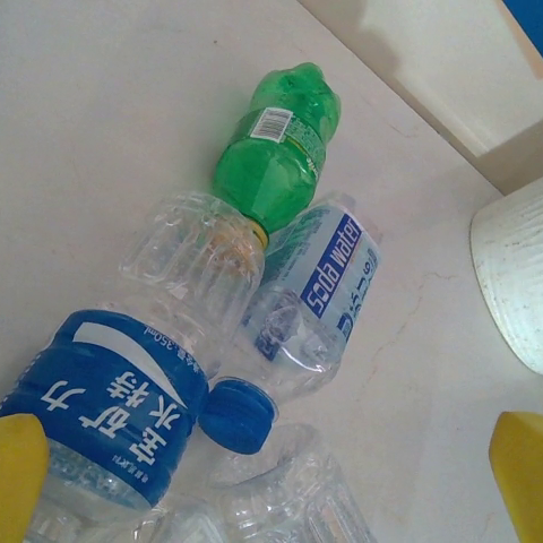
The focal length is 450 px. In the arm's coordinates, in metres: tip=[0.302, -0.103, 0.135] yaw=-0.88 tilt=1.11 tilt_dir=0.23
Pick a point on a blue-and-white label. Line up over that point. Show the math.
Blue-and-white label: pixel (114, 390)
Spot straight below the gripper: (140, 456)
Gap right in the picture ≈ -0.010 m
Gap up in the picture ≈ 0.019 m
Picture right, in the arm's axes = (cos(yaw), sin(yaw)) = (cos(-0.88), sin(-0.88)) = (0.637, -0.771)
Picture up, in the arm's axes = (-sin(yaw), cos(yaw)) = (0.771, 0.637)
Move = gap right × picture right + gap up × picture up = -0.010 × (0.637, -0.771) + 0.019 × (0.771, 0.637) = (0.008, 0.020) m
Target = tip + move = (0.302, -0.103) + (0.008, 0.020) = (0.310, -0.083) m
Distance to move = √(0.008² + 0.020²) = 0.022 m
Lined up already (within 0.02 m)? 0.022 ≥ 0.02, so no
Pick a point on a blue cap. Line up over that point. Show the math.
Blue cap: pixel (238, 417)
Spot straight below the gripper: (140, 456)
Gap right in the picture ≈ 0.054 m
Gap up in the picture ≈ 0.020 m
Picture right, in the arm's axes = (cos(yaw), sin(yaw)) = (cos(-0.88), sin(-0.88)) = (0.637, -0.771)
Picture up, in the arm's axes = (-sin(yaw), cos(yaw)) = (0.771, 0.637)
Move = gap right × picture right + gap up × picture up = 0.054 × (0.637, -0.771) + 0.020 × (0.771, 0.637) = (0.050, -0.029) m
Target = tip + move = (0.302, -0.103) + (0.050, -0.029) = (0.352, -0.132) m
Distance to move = √(0.050² + (-0.029)²) = 0.058 m
Lined up already (within 0.02 m)? 0.058 ≥ 0.02, so no
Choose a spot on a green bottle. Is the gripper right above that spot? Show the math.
Green bottle: pixel (270, 164)
Spot straight below the gripper: (140, 456)
Gap right in the picture ≈ 0.060 m
Gap up in the picture ≈ 0.150 m
Picture right, in the arm's axes = (cos(yaw), sin(yaw)) = (cos(-0.88), sin(-0.88)) = (0.637, -0.771)
Picture up, in the arm's axes = (-sin(yaw), cos(yaw)) = (0.771, 0.637)
Move = gap right × picture right + gap up × picture up = 0.060 × (0.637, -0.771) + 0.150 × (0.771, 0.637) = (0.154, 0.049) m
Target = tip + move = (0.302, -0.103) + (0.154, 0.049) = (0.456, -0.054) m
Distance to move = √(0.154² + 0.049²) = 0.162 m
Lined up (within 0.02 m)? 0.162 ≥ 0.02, so no
